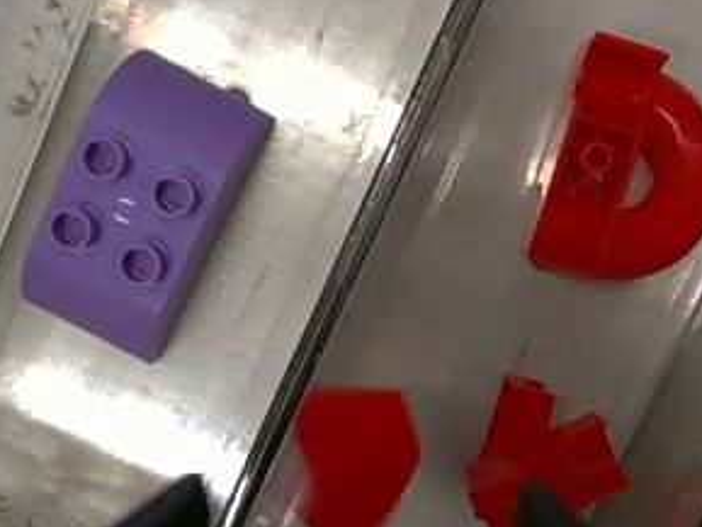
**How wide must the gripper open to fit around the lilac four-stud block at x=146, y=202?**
0.034 m

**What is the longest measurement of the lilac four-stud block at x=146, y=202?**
0.059 m

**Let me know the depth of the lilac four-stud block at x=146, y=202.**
0.197 m

